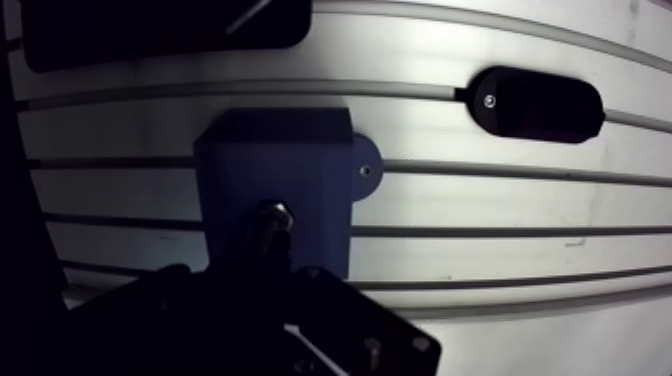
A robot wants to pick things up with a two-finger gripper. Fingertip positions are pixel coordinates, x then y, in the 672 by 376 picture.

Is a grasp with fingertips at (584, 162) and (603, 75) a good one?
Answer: No

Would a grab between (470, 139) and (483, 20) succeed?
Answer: No

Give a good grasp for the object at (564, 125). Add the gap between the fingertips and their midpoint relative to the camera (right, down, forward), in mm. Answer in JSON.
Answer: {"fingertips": [[534, 155], [548, 64]], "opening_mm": 62, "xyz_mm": [136, -57, 217]}

